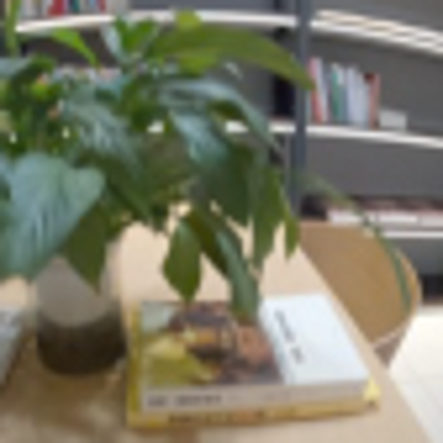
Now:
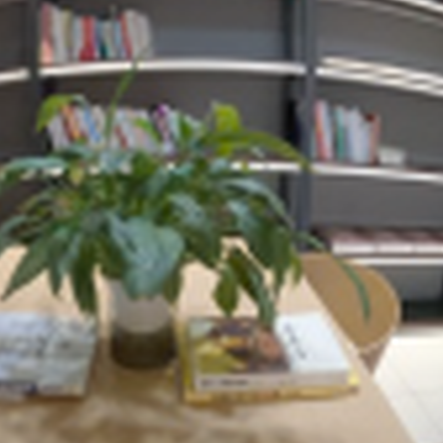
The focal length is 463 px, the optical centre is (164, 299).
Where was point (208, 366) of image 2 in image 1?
[161, 375]
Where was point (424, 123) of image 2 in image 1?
[427, 86]
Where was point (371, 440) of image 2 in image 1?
out of view
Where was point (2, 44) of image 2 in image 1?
out of view
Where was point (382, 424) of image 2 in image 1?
out of view
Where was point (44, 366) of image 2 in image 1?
out of view
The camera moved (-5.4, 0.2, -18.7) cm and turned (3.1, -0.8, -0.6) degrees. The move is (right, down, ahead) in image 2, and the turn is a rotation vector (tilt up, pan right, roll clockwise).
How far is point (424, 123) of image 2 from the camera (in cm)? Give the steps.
In image 1: (427, 86)
Lens distortion: too large to triangulate
Estimated depth ~ 195.6 cm
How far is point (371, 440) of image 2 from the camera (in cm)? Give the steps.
In image 1: out of view, so can't triangulate
Estimated depth ~ 49.2 cm
